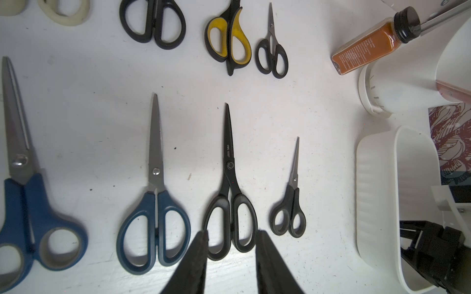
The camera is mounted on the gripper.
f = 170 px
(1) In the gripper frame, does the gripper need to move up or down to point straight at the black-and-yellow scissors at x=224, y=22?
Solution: It's up.
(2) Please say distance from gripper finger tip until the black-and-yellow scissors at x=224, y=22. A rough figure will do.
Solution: Around 24 centimetres, I'd say.
